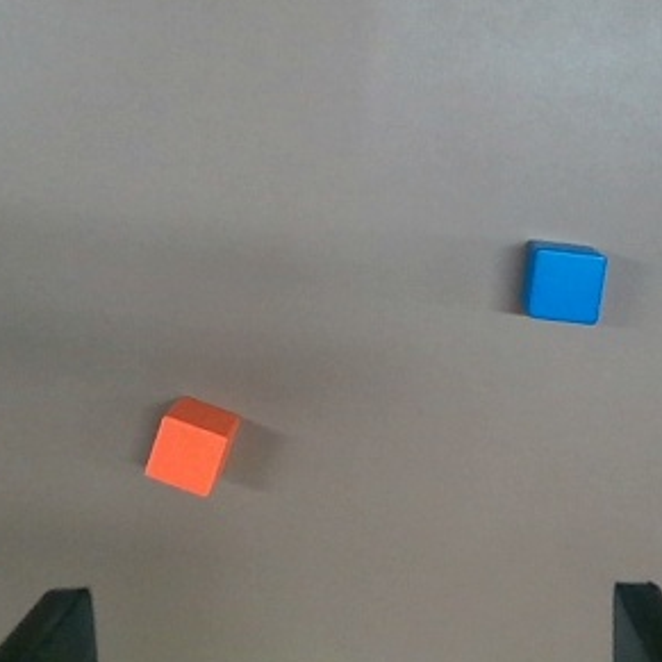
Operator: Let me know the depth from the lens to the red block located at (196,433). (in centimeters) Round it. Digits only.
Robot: 64
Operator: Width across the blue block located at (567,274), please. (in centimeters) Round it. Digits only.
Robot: 5
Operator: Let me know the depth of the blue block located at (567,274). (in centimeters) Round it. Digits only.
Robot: 61
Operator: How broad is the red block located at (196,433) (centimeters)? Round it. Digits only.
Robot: 5
